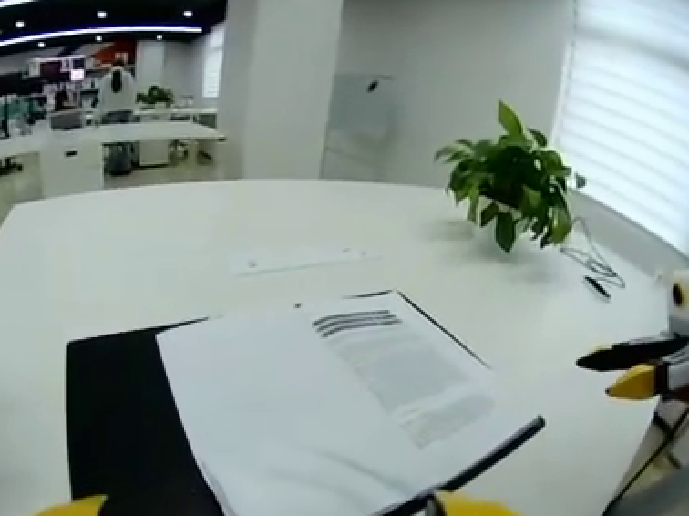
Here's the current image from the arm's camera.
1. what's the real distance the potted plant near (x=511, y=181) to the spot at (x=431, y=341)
0.60 m
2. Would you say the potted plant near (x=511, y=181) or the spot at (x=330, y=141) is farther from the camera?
the spot at (x=330, y=141)
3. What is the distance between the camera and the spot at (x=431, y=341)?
0.50 m
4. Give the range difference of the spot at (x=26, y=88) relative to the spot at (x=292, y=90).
0.74 m
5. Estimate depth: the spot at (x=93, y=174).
1.89 m
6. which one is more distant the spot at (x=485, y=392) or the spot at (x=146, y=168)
the spot at (x=146, y=168)
